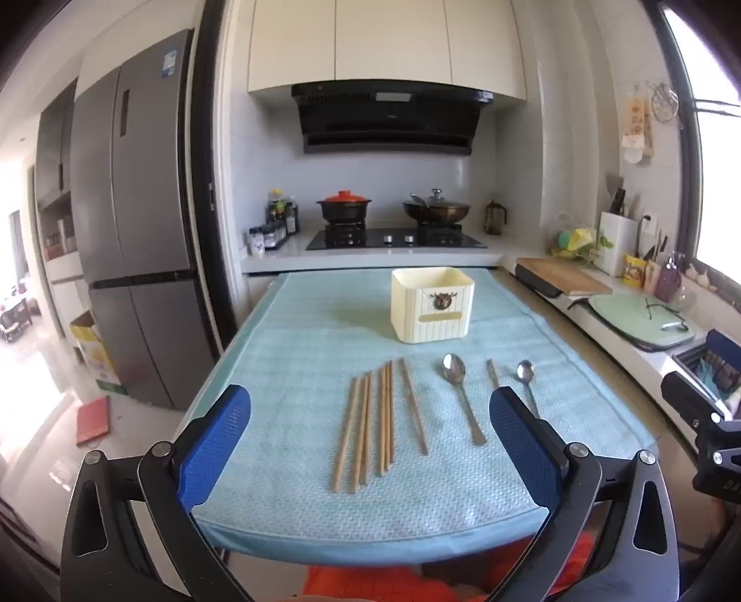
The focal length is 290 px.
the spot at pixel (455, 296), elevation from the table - 10 cm
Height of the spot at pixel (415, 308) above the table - 8 cm
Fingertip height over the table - 24 cm
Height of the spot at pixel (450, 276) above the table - 11 cm
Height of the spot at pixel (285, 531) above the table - 0 cm
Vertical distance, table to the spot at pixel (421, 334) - 2 cm
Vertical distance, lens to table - 32 cm
